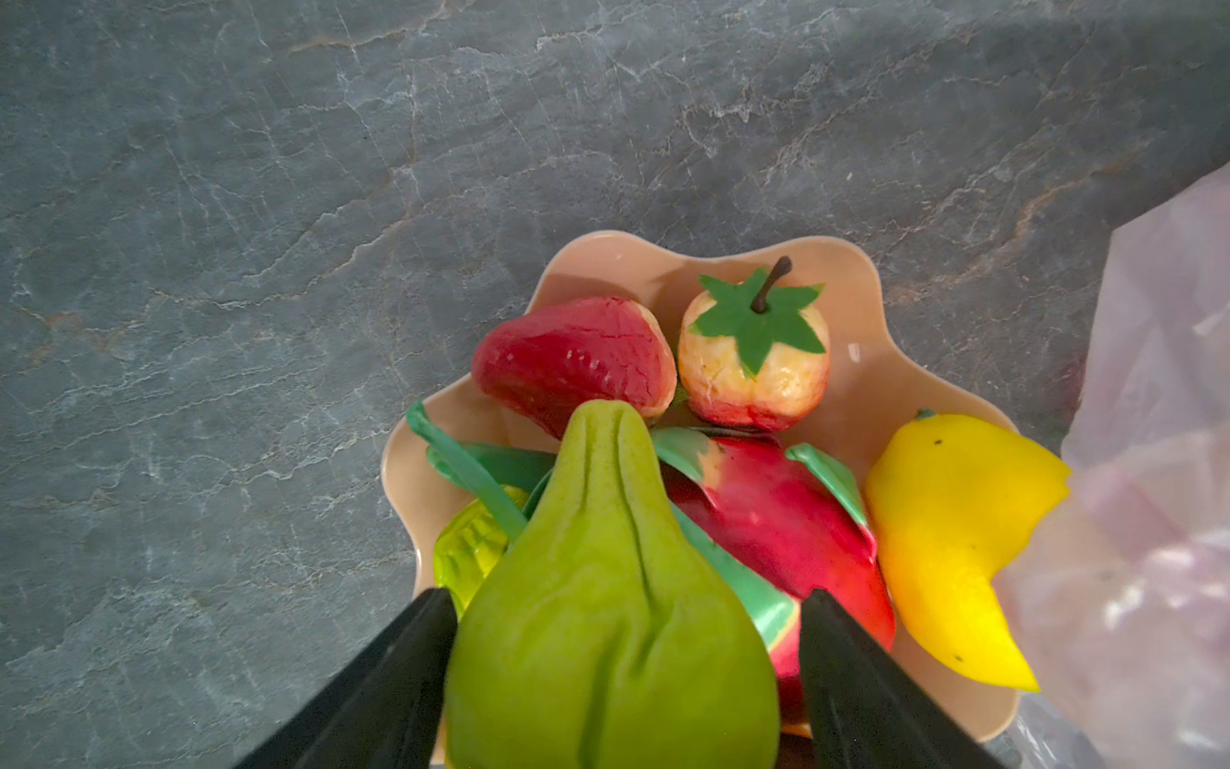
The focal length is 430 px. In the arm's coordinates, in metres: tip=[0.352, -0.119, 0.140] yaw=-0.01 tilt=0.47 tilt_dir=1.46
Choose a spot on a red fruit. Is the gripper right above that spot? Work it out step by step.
Red fruit: at (583, 350)
Spot straight below the gripper: (620, 620)
Offset right in the picture ~ -0.010 m
Offset up in the picture ~ 0.057 m
Picture right, in the arm's axes = (cos(yaw), sin(yaw)) = (cos(-0.01), sin(-0.01)) = (1.000, -0.010)
Picture up, in the arm's axes = (-sin(yaw), cos(yaw)) = (0.010, 1.000)
Move = offset right * picture right + offset up * picture up = -0.010 * (1.000, -0.010) + 0.057 * (0.010, 1.000) = (-0.009, 0.057) m
Goal = tip + move = (0.352, -0.119) + (-0.009, 0.057) = (0.343, -0.062) m
Distance to move = sqrt((-0.009)**2 + 0.057**2) = 0.058 m
Lined up (within 0.02 m)? 0.058 >= 0.02, so no
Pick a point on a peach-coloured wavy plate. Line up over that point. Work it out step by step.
Peach-coloured wavy plate: at (881, 386)
Spot straight below the gripper: (620, 620)
Offset right in the picture ~ 0.117 m
Offset up in the picture ~ 0.044 m
Picture right, in the arm's axes = (cos(yaw), sin(yaw)) = (cos(-0.01), sin(-0.01)) = (1.000, -0.010)
Picture up, in the arm's axes = (-sin(yaw), cos(yaw)) = (0.010, 1.000)
Move = offset right * picture right + offset up * picture up = 0.117 * (1.000, -0.010) + 0.044 * (0.010, 1.000) = (0.117, 0.043) m
Goal = tip + move = (0.352, -0.119) + (0.117, 0.043) = (0.469, -0.076) m
Distance to move = sqrt(0.117**2 + 0.043**2) = 0.125 m
Lined up before moving (within 0.02 m)? 0.125 >= 0.02, so no
